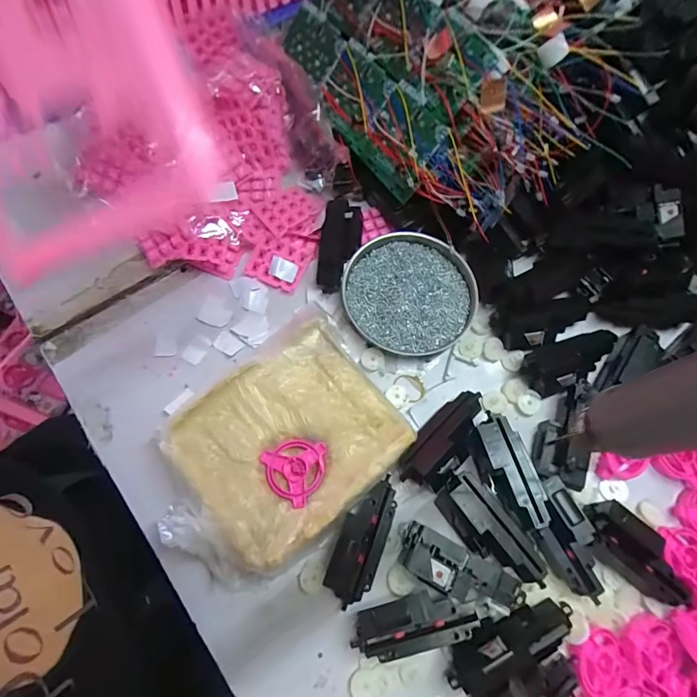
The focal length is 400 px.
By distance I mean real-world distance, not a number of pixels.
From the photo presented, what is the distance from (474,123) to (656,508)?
403 millimetres

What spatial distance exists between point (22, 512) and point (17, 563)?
0.038m

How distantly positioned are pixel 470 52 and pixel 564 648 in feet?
1.682

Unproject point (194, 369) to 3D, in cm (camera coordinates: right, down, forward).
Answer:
(-15.4, 2.1, 40.4)

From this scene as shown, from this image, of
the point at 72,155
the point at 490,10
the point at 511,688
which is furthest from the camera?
the point at 72,155

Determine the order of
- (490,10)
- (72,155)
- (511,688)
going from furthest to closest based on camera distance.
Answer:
(72,155) → (490,10) → (511,688)

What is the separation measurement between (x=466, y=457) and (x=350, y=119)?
14.22 inches

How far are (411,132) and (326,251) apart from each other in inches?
5.61

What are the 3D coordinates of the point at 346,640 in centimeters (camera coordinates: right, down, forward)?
(-0.2, 23.9, 33.1)

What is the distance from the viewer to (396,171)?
0.408 m

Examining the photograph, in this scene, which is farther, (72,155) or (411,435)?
(72,155)

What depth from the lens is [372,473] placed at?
0.341 metres

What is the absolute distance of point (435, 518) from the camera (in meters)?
0.371

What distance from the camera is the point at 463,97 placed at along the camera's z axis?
14.84 inches

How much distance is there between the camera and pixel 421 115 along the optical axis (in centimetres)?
39.1

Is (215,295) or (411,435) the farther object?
(215,295)

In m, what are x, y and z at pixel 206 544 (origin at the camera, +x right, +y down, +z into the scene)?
(-0.112, 0.155, 0.319)

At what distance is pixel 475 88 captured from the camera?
371 millimetres

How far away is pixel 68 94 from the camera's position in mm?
346

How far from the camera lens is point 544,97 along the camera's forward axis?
1.309ft

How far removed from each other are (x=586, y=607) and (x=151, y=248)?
52.0 cm

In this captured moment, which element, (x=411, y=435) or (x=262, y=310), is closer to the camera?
(x=411, y=435)

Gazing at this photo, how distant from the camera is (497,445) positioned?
367 mm
